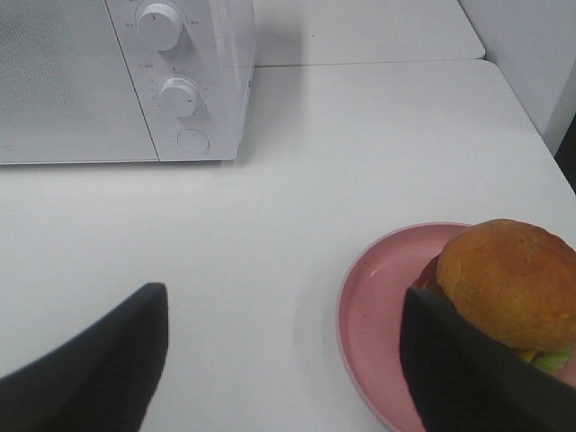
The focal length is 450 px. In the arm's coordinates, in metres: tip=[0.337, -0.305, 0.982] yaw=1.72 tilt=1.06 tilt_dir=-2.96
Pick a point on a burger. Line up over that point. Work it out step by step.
Burger: at (511, 282)
Spot straight below the gripper: below the picture
Error right in the picture: about 0.137 m
Error up in the picture: about 0.088 m
Picture right, in the arm's axes = (cos(yaw), sin(yaw)) = (cos(1.72), sin(1.72)) = (-0.149, 0.989)
Picture up, in the arm's axes = (-sin(yaw), cos(yaw)) = (-0.989, -0.149)
Move = error right * picture right + error up * picture up = 0.137 * (-0.149, 0.989) + 0.088 * (-0.989, -0.149) = (-0.107, 0.122) m
Goal = tip + move = (0.337, -0.305) + (-0.107, 0.122) = (0.230, -0.183) m
Length of the move = sqrt((-0.107)^2 + 0.122^2) = 0.162 m
Lined up already (within 0.02 m)? 0.162 >= 0.02, so no
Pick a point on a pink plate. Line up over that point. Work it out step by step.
Pink plate: at (383, 310)
Spot straight below the gripper: below the picture
Error right in the picture: about 0.074 m
Error up in the picture: about 0.115 m
Picture right, in the arm's axes = (cos(yaw), sin(yaw)) = (cos(1.72), sin(1.72)) = (-0.149, 0.989)
Picture up, in the arm's axes = (-sin(yaw), cos(yaw)) = (-0.989, -0.149)
Move = error right * picture right + error up * picture up = 0.074 * (-0.149, 0.989) + 0.115 * (-0.989, -0.149) = (-0.125, 0.056) m
Goal = tip + move = (0.337, -0.305) + (-0.125, 0.056) = (0.212, -0.249) m
Length of the move = sqrt((-0.125)^2 + 0.056^2) = 0.137 m
Lined up already (within 0.02 m)? 0.137 >= 0.02, so no
